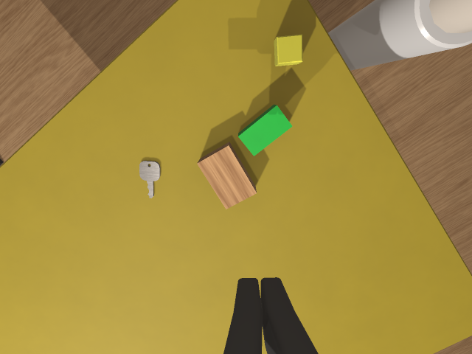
Forward distance along the approach axis, fingertips to the block at pixel [288, 50]?
(A) 34 cm
(B) 20 cm
B
Sideways distance, fingertips to the spot at [175, 349]?
(A) right 10 cm
(B) left 10 cm
B
Right or left: which way to slide the gripper toward the block at pixel [288, 50]?
(A) right
(B) left
A
What's the approach distance from the fingertips to the block at pixel [227, 175]?
(A) 11 cm
(B) 20 cm
(C) 6 cm
B
Compute the lateral displacement of the key from the center of the fingertips.
(A) right 12 cm
(B) left 12 cm
B
